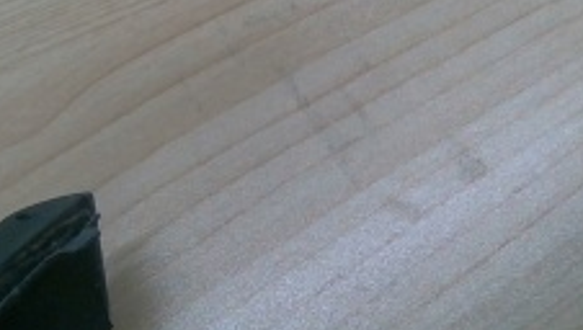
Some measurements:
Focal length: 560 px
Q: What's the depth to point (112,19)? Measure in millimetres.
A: Roughly 132 mm from the viewpoint.
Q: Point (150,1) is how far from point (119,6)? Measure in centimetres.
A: Roughly 0.7 cm in a straight line.
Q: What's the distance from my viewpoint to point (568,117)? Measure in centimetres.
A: Roughly 11.4 cm from the viewpoint.
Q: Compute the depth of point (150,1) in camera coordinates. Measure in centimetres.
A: Maybe 13.4 cm.
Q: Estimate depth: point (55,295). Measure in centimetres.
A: 7.3 cm.
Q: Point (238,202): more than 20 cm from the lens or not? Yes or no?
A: no
